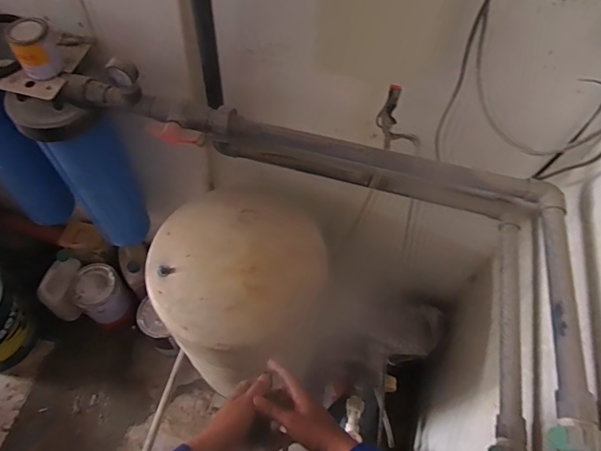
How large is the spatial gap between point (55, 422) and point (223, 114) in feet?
4.193

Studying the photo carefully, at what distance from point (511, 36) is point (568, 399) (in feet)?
1.618

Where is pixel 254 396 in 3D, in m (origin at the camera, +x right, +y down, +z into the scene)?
(-0.063, 0.232, 0.598)

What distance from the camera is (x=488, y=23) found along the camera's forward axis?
25.54 inches

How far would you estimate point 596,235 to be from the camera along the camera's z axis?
70.0 centimetres

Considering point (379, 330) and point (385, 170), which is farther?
point (379, 330)

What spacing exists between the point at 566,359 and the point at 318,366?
2.565 ft

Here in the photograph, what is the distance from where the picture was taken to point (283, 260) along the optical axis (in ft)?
2.943

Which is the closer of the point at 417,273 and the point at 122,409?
the point at 417,273

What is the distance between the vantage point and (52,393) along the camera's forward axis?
1453 mm

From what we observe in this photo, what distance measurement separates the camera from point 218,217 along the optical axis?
925mm

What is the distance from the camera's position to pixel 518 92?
2.425 feet

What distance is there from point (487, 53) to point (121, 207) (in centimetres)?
95.1

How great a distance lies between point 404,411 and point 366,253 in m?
0.575

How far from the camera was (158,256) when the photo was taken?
92.6 centimetres

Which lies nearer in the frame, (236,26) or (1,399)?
(236,26)

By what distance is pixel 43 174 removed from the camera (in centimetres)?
111.7

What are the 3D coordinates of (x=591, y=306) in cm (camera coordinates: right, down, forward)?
(41.0, 11.4, 66.5)

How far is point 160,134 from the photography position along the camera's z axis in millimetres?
770

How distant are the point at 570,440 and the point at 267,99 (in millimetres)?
688

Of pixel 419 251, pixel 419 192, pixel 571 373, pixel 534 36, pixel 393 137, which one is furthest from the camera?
pixel 419 251

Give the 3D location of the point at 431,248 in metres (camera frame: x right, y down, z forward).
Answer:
(0.349, 0.063, 1.224)

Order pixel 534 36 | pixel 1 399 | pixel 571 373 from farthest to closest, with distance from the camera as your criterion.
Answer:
1. pixel 1 399
2. pixel 534 36
3. pixel 571 373
